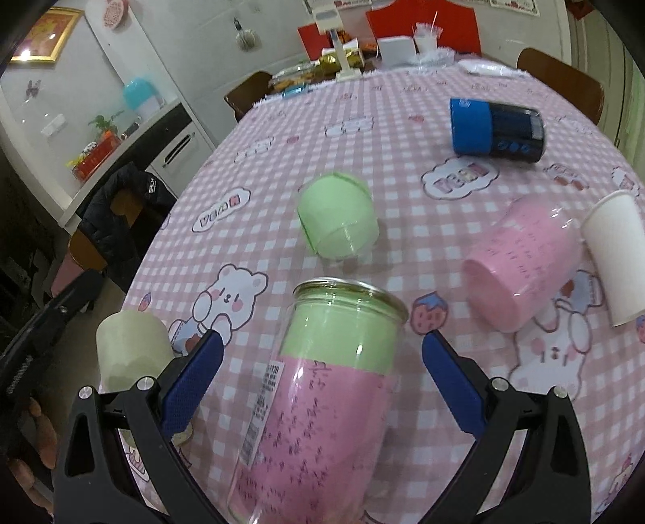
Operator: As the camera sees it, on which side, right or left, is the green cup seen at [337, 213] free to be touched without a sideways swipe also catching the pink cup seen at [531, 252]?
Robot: left
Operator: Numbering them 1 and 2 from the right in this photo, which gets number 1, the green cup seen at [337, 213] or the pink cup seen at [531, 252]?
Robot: the pink cup
